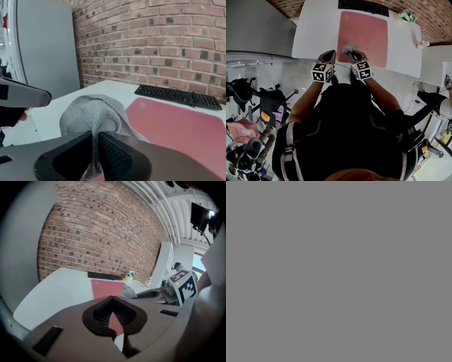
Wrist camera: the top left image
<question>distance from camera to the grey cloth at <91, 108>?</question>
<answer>approximately 115 millimetres</answer>
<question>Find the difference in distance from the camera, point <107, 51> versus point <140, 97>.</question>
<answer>approximately 219 millimetres</answer>
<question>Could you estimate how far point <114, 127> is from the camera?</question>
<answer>approximately 114 millimetres</answer>
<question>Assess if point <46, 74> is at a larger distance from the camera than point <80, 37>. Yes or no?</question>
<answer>no</answer>
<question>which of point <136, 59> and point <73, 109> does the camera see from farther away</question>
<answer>point <136, 59></answer>
